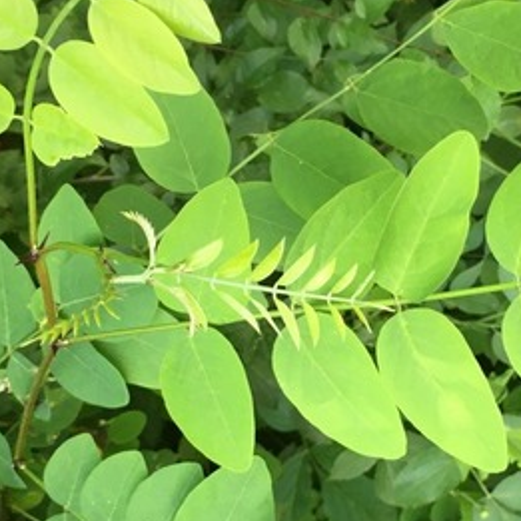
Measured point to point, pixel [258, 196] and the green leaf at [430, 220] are 9.2 centimeters apart.
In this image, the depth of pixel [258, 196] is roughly 44.6 centimeters.
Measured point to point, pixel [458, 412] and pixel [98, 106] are 10.5 centimeters apart.
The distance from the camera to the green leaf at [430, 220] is 36.6 centimeters.
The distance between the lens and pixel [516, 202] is 37.5 centimeters.
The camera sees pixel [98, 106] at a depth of 35.5 centimeters.
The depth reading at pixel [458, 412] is 36.4 centimeters.
